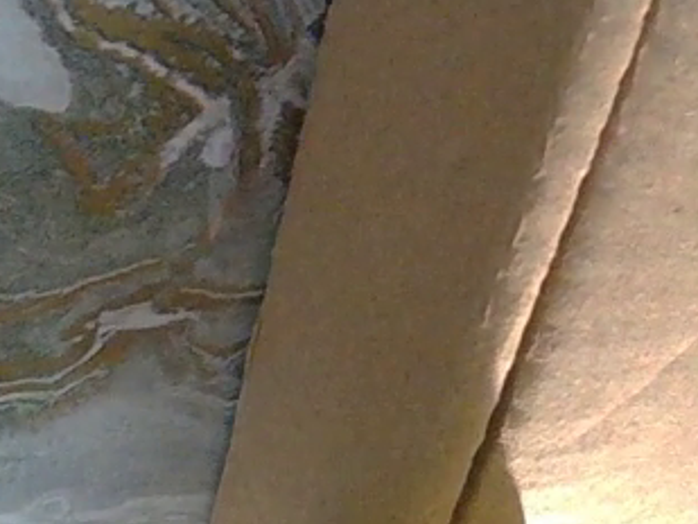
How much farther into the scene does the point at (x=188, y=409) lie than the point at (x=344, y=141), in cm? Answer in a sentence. Relative to the point at (x=344, y=141), the point at (x=188, y=409) is further back by 2.2cm.
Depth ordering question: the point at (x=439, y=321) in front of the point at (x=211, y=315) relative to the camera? yes
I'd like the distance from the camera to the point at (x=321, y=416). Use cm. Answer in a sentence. The camera is separated from the point at (x=321, y=416) by 9.4cm.
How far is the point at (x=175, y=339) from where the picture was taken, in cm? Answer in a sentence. The distance from the camera to the point at (x=175, y=339) is 10.6cm.
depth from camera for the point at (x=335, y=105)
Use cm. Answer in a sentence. From the lens, the point at (x=335, y=105) is about 9.1cm away.
